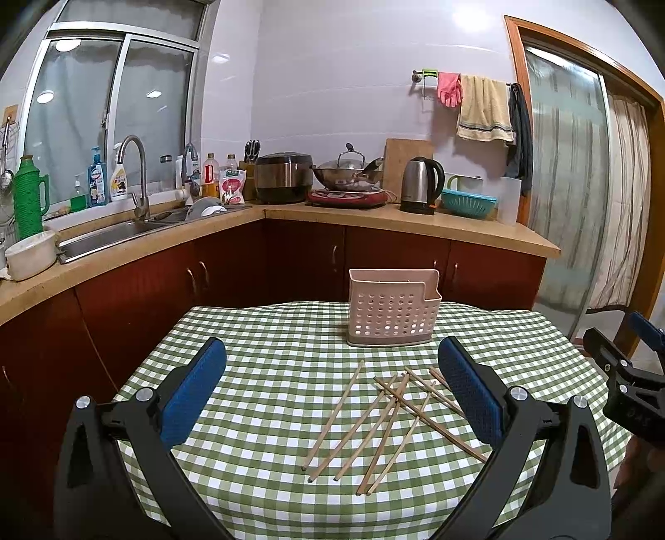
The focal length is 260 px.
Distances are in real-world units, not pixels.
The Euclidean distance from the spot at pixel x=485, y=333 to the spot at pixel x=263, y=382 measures 0.50 m.
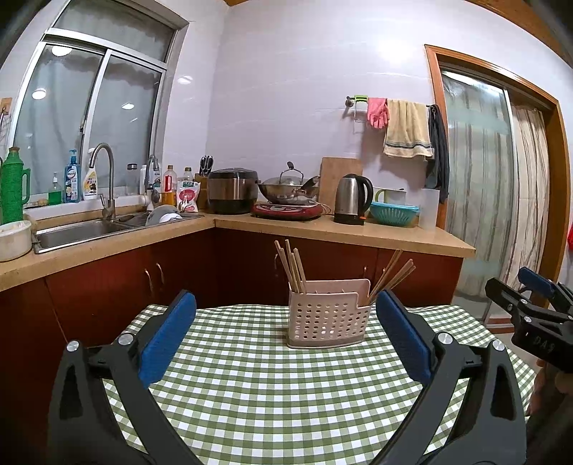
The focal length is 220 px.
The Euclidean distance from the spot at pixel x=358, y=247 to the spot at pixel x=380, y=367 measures 0.49 m.
